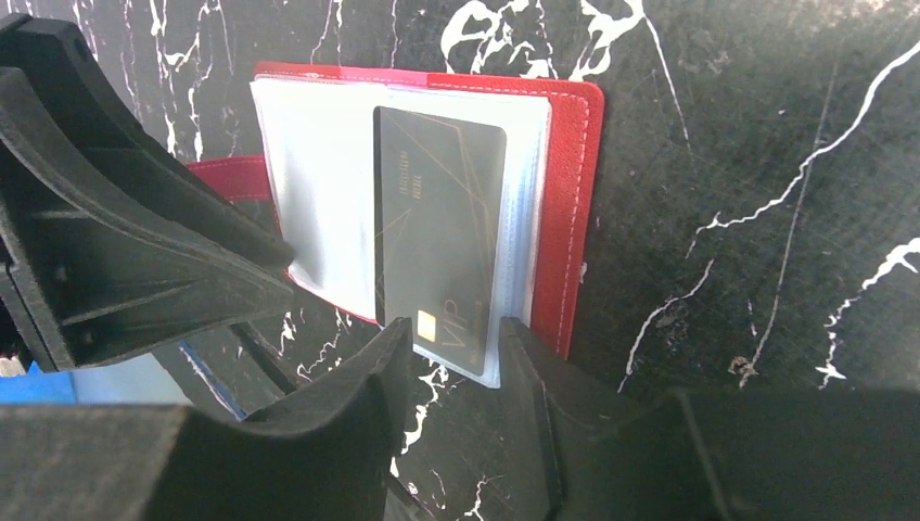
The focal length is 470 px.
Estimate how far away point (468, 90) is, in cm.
14.5
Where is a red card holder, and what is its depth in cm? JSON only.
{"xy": [234, 176], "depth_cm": 22.7}
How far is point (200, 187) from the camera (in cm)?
19.3
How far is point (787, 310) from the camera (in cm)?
11.3
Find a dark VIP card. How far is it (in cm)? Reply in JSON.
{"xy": [438, 152], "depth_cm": 15.3}
